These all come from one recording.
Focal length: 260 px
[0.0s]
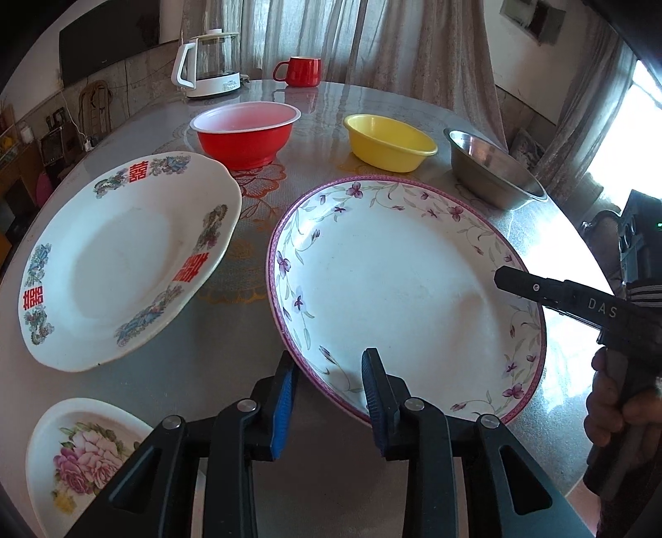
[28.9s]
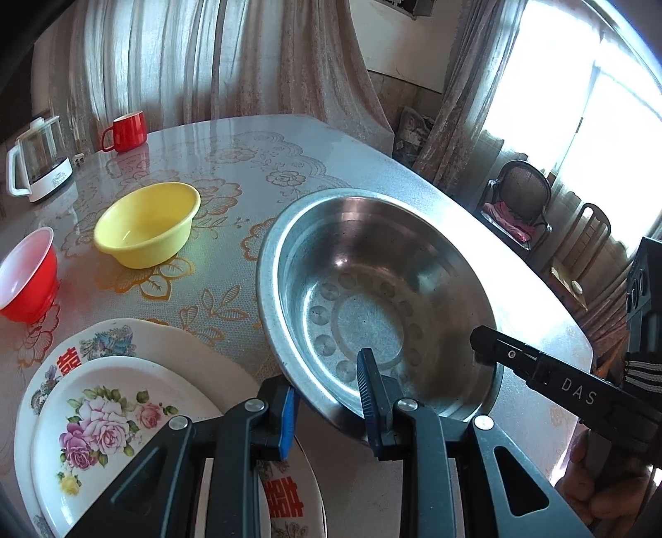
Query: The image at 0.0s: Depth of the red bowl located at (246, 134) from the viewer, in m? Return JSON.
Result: {"estimate_m": 0.18}
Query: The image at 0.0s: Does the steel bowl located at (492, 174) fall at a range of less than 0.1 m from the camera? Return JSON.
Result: {"estimate": false}
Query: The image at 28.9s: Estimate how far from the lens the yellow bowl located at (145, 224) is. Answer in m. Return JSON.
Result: {"estimate_m": 0.22}
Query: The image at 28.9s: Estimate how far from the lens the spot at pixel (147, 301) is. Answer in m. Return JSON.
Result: {"estimate_m": 0.17}
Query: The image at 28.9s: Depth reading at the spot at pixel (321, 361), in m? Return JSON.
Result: {"estimate_m": 0.16}
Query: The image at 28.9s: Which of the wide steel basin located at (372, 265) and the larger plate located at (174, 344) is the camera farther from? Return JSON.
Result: {"estimate": "wide steel basin"}
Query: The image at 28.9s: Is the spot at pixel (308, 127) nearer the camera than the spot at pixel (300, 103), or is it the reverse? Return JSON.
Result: {"estimate": "spot at pixel (308, 127)"}
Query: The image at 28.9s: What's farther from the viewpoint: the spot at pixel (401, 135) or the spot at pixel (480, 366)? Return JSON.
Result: {"estimate": "spot at pixel (401, 135)"}
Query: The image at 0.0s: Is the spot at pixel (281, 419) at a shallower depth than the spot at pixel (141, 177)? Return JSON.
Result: {"estimate": true}
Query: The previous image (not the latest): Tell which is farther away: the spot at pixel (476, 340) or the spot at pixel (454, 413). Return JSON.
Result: {"estimate": "spot at pixel (476, 340)"}
